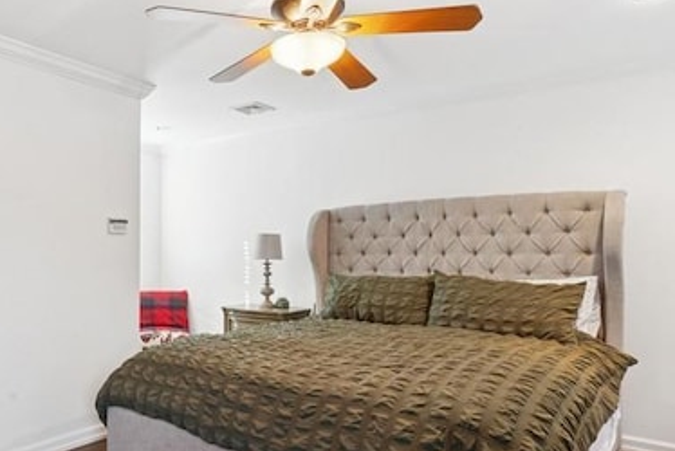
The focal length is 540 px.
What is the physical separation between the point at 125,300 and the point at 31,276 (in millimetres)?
725

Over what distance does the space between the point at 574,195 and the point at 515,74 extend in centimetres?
84

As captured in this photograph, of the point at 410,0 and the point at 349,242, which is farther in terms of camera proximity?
the point at 349,242

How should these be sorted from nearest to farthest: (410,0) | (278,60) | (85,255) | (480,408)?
(480,408) < (278,60) < (410,0) < (85,255)

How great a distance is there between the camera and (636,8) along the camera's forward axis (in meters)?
2.84

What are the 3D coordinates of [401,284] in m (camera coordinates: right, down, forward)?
(0.39, 0.38, 3.55)

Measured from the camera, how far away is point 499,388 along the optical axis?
71.8 inches

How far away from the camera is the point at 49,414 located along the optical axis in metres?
2.90

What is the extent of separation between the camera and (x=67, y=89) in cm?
314

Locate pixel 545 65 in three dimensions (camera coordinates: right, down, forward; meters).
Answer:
(1.20, -0.94, 3.57)

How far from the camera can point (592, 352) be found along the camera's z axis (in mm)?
2675

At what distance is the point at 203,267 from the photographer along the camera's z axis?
5.19m

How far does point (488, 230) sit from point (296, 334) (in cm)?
163

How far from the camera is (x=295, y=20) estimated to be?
205cm

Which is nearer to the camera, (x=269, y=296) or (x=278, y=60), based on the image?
(x=278, y=60)

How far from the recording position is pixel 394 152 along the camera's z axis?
434 cm

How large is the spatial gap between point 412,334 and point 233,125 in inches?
104

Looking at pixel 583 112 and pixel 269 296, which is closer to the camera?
pixel 583 112

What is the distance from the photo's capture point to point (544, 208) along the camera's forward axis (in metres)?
3.70

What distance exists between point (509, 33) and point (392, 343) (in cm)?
170

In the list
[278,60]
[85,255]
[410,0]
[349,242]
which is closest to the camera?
[278,60]

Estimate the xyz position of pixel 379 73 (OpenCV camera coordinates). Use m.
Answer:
(0.24, -0.94, 3.54)

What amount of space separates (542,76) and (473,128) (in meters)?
0.52
